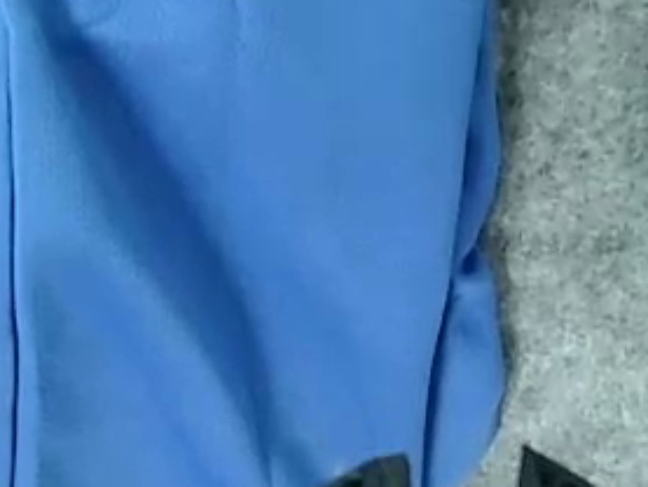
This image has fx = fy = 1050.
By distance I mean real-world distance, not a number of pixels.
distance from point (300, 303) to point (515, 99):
6.6 centimetres.
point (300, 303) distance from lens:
19.7 centimetres.
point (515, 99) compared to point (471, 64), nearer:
Point (471, 64).
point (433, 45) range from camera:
18.2 centimetres.
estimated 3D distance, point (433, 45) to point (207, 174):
4.4 centimetres.
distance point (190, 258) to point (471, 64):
6.0 centimetres.
